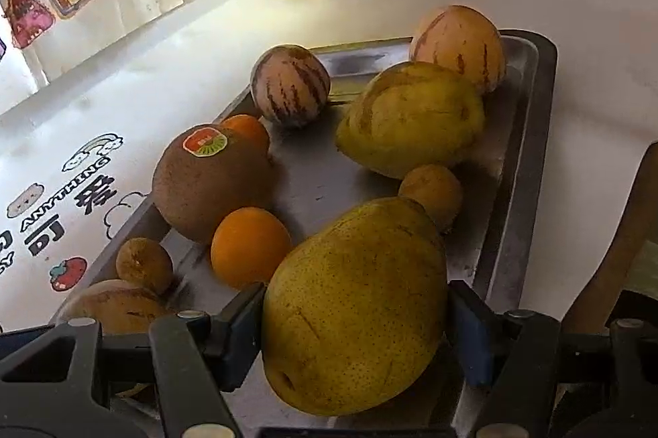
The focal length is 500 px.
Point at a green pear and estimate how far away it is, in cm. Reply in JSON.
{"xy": [352, 319], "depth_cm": 11.1}
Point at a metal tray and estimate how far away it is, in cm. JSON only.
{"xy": [486, 244], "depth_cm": 18.6}
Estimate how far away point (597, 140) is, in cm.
21.9
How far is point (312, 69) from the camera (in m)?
0.29
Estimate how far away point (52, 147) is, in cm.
38.4
